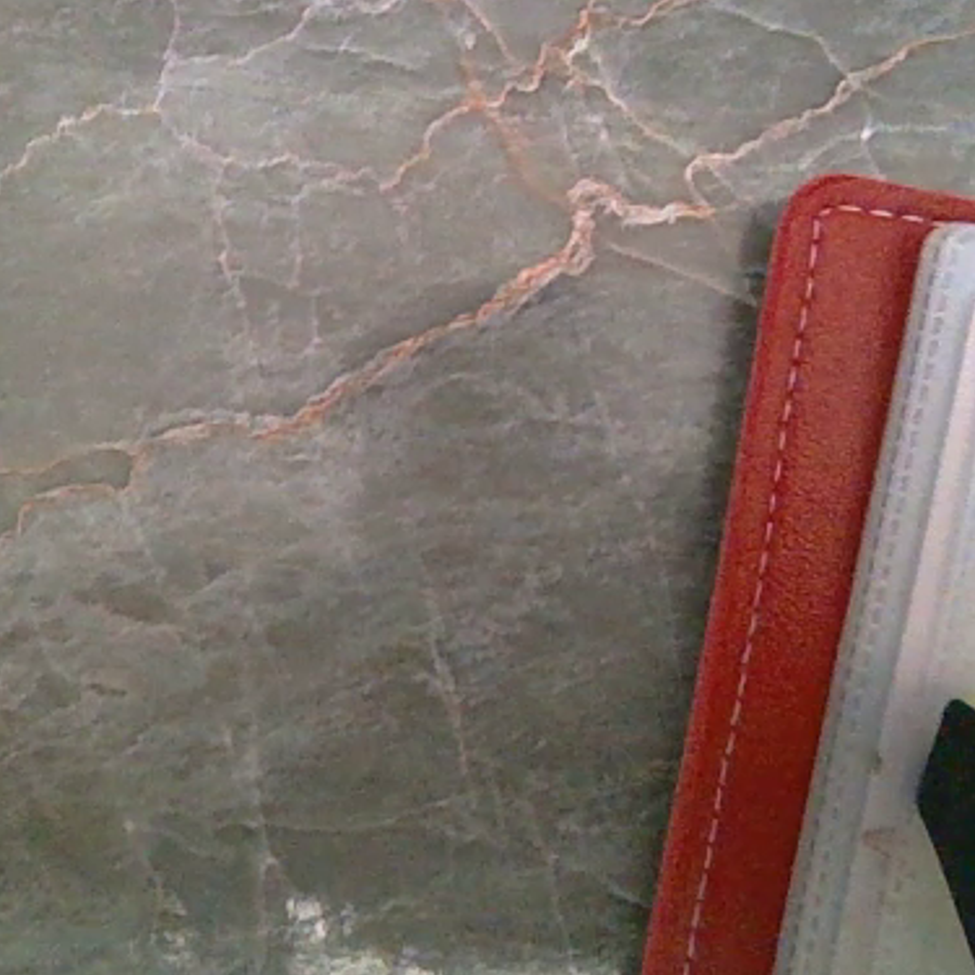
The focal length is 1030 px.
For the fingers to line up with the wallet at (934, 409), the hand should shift 4.7 centimeters to the right.
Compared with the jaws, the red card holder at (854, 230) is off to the right.
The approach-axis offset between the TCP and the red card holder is 2.7 centimeters.
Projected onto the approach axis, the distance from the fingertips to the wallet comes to 1.7 centimeters.
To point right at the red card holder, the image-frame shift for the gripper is up.
